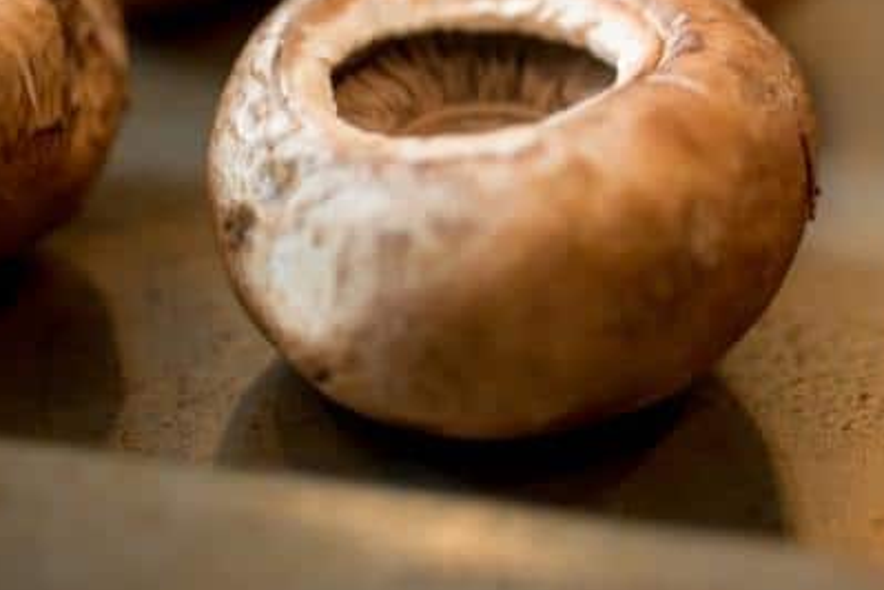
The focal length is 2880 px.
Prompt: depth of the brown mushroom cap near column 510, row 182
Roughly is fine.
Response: 0.21 m

